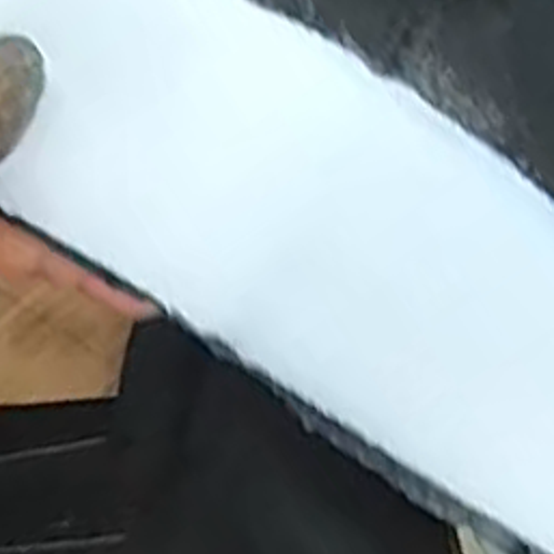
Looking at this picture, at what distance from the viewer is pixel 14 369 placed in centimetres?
48.8

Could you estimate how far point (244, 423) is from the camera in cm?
40.7

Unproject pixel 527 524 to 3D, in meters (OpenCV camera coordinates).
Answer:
(0.053, 0.052, 0.264)

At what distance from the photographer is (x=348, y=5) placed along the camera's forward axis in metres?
0.308

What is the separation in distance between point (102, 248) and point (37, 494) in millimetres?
185

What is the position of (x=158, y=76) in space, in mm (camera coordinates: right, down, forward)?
(-27, -45, 297)

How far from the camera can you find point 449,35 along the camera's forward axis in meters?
0.304

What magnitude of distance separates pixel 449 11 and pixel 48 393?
245mm

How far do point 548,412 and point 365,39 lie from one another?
0.329ft

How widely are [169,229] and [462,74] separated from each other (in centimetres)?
7.8

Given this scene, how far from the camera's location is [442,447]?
11.00 inches

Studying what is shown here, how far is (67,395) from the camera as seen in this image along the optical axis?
1.588ft

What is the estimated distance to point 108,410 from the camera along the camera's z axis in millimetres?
472

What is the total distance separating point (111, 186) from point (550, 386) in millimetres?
112

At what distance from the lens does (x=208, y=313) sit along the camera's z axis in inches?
12.23

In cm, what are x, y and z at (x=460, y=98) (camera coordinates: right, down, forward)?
(4.3, -4.1, 30.0)

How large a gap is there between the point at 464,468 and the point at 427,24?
4.14 inches

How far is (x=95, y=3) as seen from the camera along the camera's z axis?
0.952 feet
